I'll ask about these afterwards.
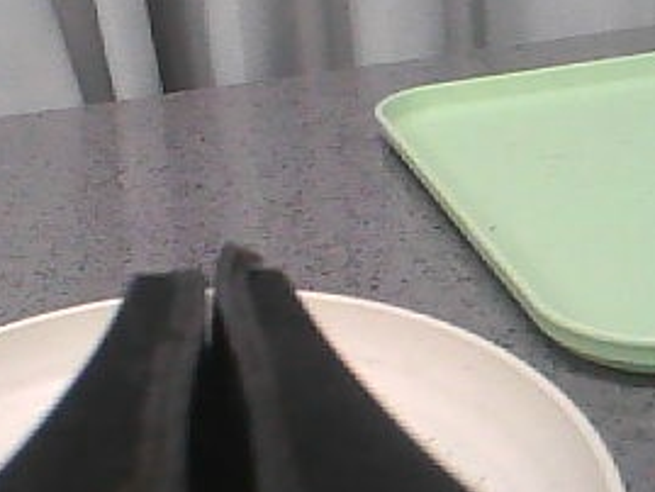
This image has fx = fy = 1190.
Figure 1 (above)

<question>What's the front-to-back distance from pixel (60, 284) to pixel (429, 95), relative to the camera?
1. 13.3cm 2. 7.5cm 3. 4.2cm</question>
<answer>1</answer>
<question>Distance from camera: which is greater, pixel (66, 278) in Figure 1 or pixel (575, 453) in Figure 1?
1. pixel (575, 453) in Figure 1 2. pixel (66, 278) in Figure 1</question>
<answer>2</answer>
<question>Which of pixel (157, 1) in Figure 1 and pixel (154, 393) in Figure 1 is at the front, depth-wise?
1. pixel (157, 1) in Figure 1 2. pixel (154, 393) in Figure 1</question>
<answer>2</answer>
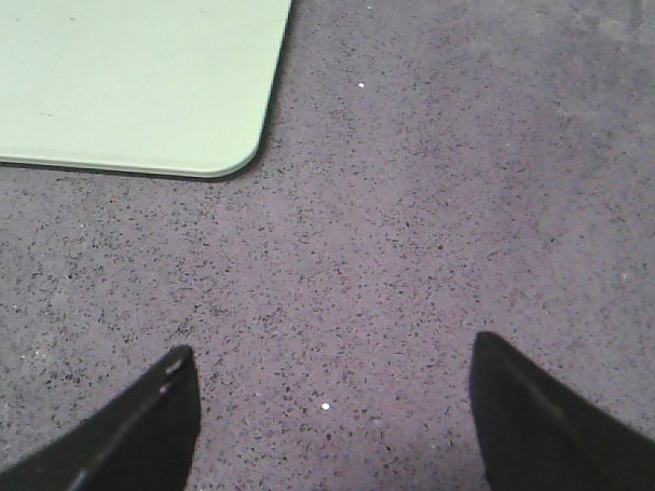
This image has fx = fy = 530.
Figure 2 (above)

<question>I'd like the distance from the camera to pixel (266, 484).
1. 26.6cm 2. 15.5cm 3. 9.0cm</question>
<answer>1</answer>
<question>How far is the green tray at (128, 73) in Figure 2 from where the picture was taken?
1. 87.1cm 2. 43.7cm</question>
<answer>2</answer>
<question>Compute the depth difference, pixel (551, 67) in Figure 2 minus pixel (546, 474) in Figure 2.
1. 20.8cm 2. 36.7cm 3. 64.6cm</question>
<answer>2</answer>
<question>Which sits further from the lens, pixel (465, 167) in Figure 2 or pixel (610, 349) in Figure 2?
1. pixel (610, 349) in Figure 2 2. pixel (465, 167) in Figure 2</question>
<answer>2</answer>
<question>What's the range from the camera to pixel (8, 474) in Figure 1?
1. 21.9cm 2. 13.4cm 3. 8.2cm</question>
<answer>3</answer>
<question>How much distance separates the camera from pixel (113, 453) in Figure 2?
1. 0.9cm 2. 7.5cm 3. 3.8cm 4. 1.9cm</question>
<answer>2</answer>
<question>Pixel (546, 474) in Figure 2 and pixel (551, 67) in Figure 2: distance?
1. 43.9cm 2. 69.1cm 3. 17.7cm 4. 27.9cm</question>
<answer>1</answer>
